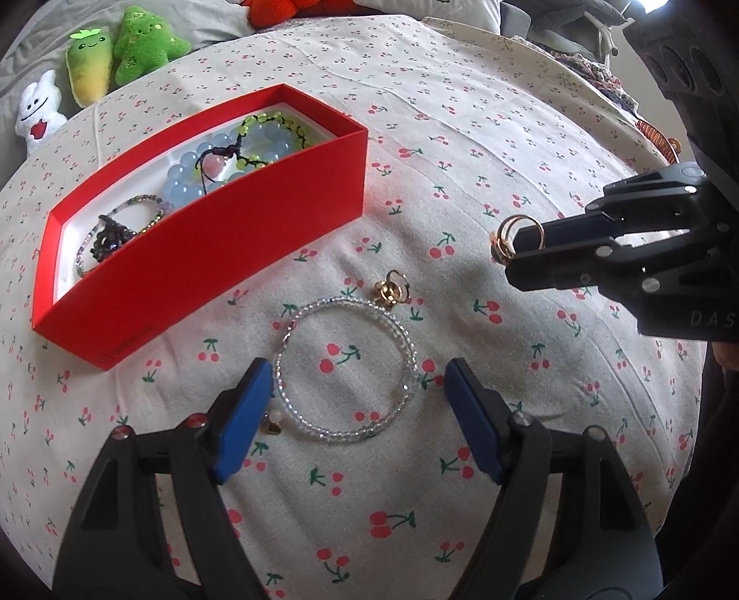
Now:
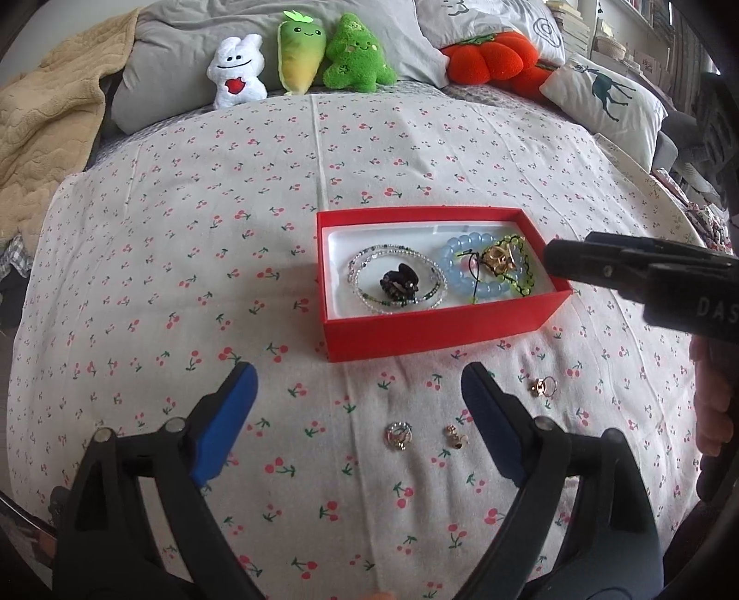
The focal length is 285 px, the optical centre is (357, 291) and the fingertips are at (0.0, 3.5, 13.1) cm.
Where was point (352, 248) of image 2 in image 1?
[87, 229]
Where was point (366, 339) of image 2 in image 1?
[88, 320]
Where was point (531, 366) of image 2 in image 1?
[360, 268]
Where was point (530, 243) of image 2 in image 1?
[300, 113]
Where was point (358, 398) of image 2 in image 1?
[128, 405]
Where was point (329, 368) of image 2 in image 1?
[104, 378]
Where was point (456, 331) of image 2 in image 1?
[212, 260]
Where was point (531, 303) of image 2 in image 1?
[303, 169]
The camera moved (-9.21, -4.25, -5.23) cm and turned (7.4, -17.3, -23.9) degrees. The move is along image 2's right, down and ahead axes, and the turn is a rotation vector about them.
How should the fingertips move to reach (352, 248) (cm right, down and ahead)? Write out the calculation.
Same point in image 1: (87, 229)
Lens distortion: too large to triangulate
Depth by eye: about 20.5 cm
Right of the camera = (x - centre x) * depth / focal length = (352 - 357) * 20.5 / 285 = -0.4 cm
Down from the camera = (y - centre y) * depth / focal length = (248 - 291) * 20.5 / 285 = -3.1 cm
From the fingertips = (right, down, depth) - fingertips = (-0.4, -3.1, 20.5) - (0.0, 3.5, 13.1) = (-0.4, -6.6, 7.4) cm
If I closed now, would that point be between the fingertips? no
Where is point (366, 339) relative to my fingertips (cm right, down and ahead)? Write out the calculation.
Same point in image 1: (88, 320)
Lens distortion: too large to triangulate
Depth by eye: about 16.7 cm
Right of the camera = (x - centre x) * depth / focal length = (366 - 357) * 16.7 / 285 = 0.5 cm
Down from the camera = (y - centre y) * depth / focal length = (339 - 291) * 16.7 / 285 = 2.8 cm
From the fingertips = (right, down, depth) - fingertips = (0.5, 2.8, 16.7) - (0.0, 3.5, 13.1) = (0.5, -0.7, 3.6) cm
If I closed now, would that point be between the fingertips? no
